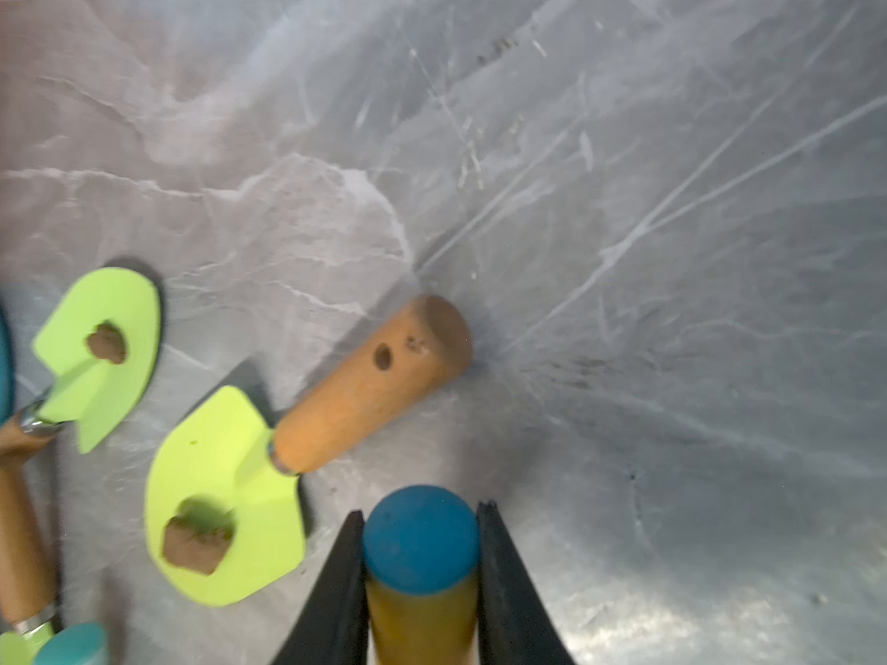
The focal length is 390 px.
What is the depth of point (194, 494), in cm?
17.7
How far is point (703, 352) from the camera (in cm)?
10.5
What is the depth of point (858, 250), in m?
0.094
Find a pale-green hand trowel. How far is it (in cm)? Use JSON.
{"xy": [96, 339], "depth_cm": 20.6}
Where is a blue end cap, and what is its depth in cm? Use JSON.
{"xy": [420, 529], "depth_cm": 7.6}
